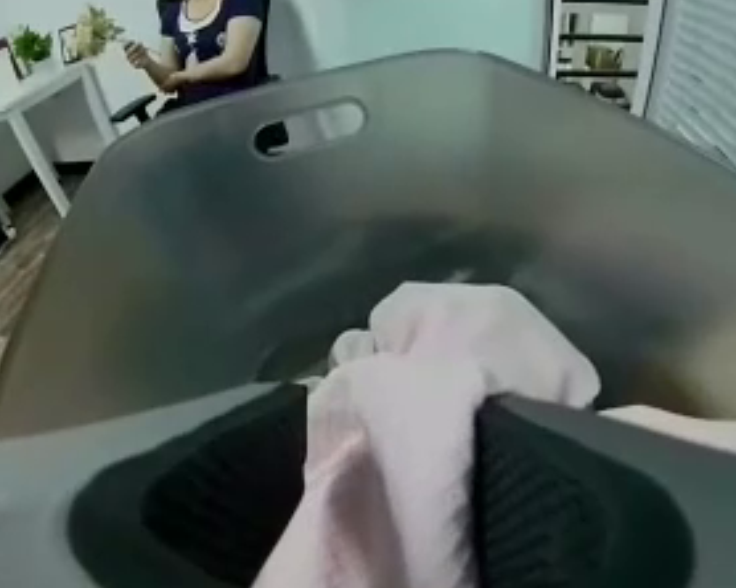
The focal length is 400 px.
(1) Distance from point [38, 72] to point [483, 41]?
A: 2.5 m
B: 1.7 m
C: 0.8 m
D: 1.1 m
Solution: A
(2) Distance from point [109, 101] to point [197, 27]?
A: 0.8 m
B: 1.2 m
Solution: B
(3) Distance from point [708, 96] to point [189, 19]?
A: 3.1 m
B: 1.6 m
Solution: B
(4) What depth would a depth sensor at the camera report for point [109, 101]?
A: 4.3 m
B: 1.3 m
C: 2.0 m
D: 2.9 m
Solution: C
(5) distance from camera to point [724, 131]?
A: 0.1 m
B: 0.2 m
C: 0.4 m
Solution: C
